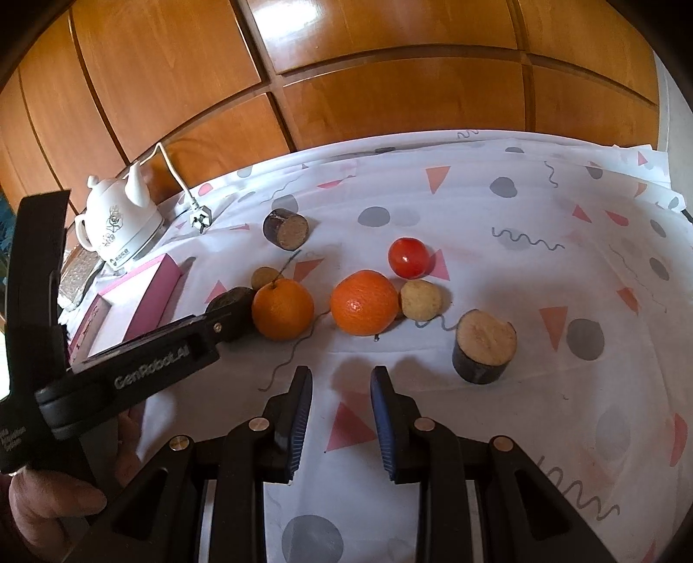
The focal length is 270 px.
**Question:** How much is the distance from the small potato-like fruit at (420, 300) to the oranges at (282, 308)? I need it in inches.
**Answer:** 3.1 in

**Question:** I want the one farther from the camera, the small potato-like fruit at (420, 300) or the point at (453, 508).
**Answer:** the small potato-like fruit at (420, 300)

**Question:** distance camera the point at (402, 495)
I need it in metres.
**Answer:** 0.094 m

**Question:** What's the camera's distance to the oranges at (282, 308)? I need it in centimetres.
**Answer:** 15.5 cm

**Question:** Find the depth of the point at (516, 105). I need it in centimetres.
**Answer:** 24.7 cm

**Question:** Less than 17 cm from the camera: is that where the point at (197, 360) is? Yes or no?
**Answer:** yes

